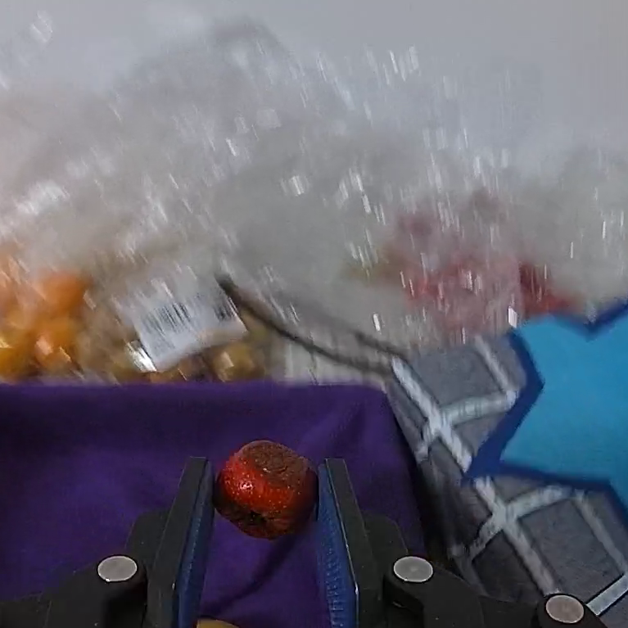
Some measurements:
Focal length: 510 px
Q1. Should a planner that only sees the left half of the picture be able to grasp the grey checked cloth seen at x=625, y=607?
A: no
B: yes
A1. A: no

Q2. The grey checked cloth seen at x=625, y=607 lands on which side, right or left, if the image is flipped side-to-side?
A: left
B: right
A2. A: left

